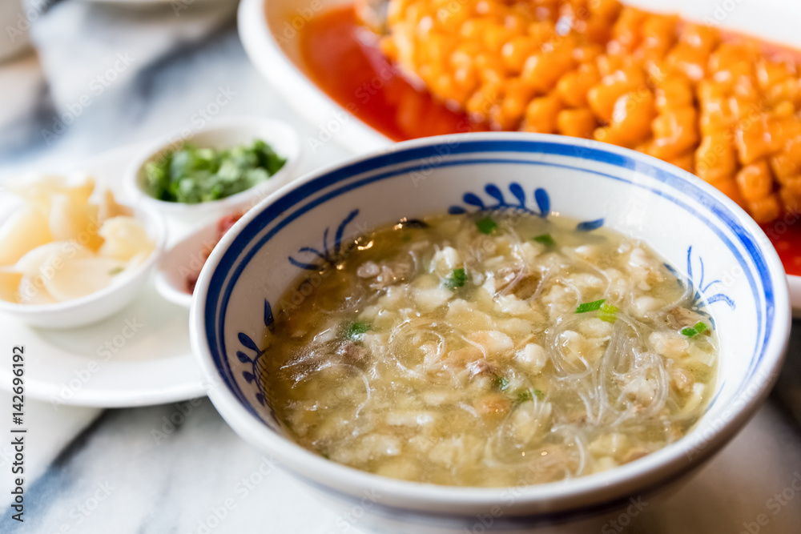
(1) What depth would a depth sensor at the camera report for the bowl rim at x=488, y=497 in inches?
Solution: Looks like 9.1 in.
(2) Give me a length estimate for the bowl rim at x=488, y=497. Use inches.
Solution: Probably 5.4 in.
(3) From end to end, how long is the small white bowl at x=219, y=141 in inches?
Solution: close to 3.2 in
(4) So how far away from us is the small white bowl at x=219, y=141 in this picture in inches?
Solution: 18.3 in from the camera.
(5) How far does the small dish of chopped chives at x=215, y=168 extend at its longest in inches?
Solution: I make the small dish of chopped chives at x=215, y=168 about 3.1 in.
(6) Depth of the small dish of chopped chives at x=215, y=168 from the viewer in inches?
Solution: Around 17.3 in.
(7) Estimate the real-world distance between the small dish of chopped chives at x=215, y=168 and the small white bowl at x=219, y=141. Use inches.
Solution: About 1.1 in apart.
